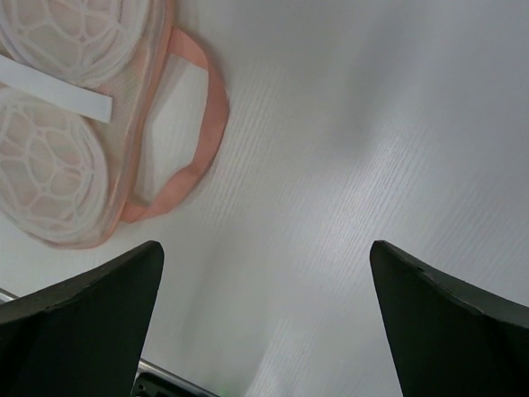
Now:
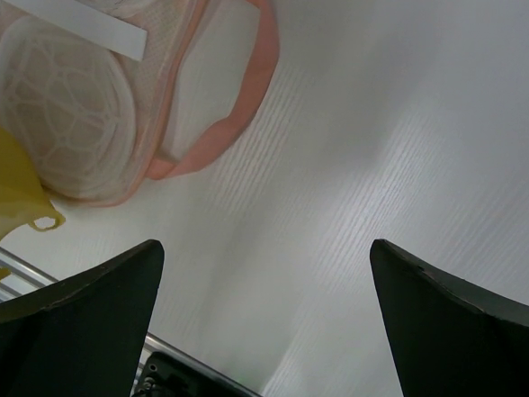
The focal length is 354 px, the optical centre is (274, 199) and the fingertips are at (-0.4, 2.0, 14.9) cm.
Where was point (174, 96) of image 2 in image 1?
[142, 149]
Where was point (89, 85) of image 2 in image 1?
[66, 141]
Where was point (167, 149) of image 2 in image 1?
[139, 194]
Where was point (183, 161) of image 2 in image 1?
[153, 204]
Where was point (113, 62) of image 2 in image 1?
[85, 125]
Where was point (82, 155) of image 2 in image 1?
[62, 203]
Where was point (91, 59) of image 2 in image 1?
[66, 120]
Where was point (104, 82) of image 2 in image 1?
[79, 139]
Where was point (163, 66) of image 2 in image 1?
[129, 125]
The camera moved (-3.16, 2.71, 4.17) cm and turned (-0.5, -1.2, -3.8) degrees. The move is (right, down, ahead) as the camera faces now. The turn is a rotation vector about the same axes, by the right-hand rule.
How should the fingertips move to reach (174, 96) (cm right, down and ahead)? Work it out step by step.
Match in image 1: (142, 149)
Lens distortion: small
With the camera's turn undone = (142, 149) rotated by (0.5, 1.2, 3.8) degrees = (154, 138)
Shift in y = 138 − 96 = 42 px
Pixels from centre = 138 − 199 = -61 px
Depth = (focal length × move down − pixels from centre × move ahead) / shift = (354 × 2.71 − (-61) × 4.17) / 42 = (959.34 − (-254.37)) / 42 = 1213.71 / 42 = 28.9 cm
Right of the camera = (x − centre x) × depth / focal length = (174 − 274) × 28.9 / 354 = -8.2 cm
Down from the camera = (y − centre y) × depth / focal length = (96 − 199) × 28.9 / 354 = -8.4 cm
Offset = (right, down, depth) − fingertips = (-8.2, -8.4, 28.9) − (-0.4, 2.0, 14.9) = (-7.8, -10.4, 14.0) cm
Would closing now pinch that exact spot? no
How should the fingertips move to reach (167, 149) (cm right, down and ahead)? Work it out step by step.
Match in image 1: (139, 194)
Lens distortion: small
With the camera's turn undone = (139, 194) rotated by (0.5, 1.2, 3.8) degrees = (148, 182)
Shift in y = 182 − 149 = 33 px
Pixels from centre = 182 − 199 = -17 px
Depth = (focal length × move down − pixels from centre × move ahead) / shift = (354 × 2.71 − (-17) × 4.17) / 33 = (959.34 − (-70.89)) / 33 = 1030.23 / 33 = 31.2 cm
Right of the camera = (x − centre x) × depth / focal length = (167 − 274) × 31.2 / 354 = -9.4 cm
Down from the camera = (y − centre y) × depth / focal length = (149 − 199) × 31.2 / 354 = -4.4 cm
Offset = (right, down, depth) − fingertips = (-9.4, -4.4, 31.2) − (-0.4, 2.0, 14.9) = (-9.0, -6.4, 16.3) cm
Would closing now pinch that exact spot? no
